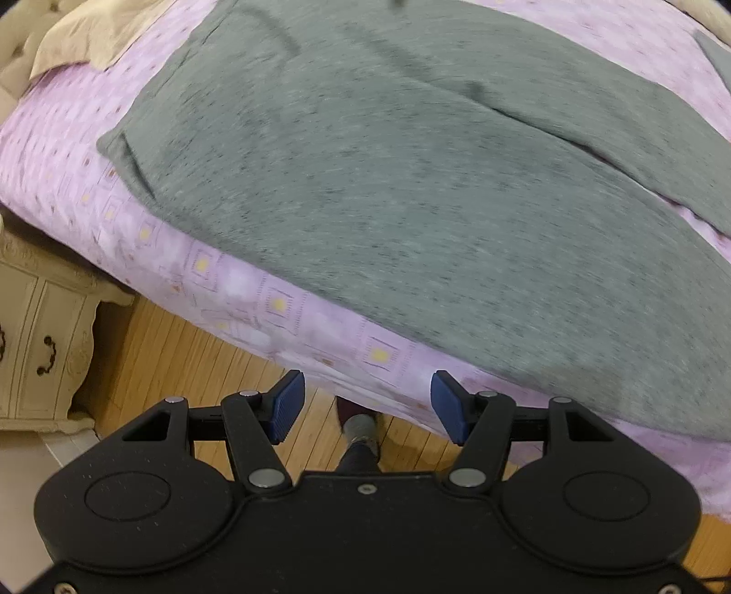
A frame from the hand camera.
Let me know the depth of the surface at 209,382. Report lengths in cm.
81.6 centimeters
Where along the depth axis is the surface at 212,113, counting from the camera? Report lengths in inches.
9.5 inches
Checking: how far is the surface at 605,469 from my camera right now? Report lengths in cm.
5.5 centimeters
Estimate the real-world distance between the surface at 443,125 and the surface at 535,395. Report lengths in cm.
19.0 centimeters
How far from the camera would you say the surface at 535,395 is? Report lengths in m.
0.190 meters
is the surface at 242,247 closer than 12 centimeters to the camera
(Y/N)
N
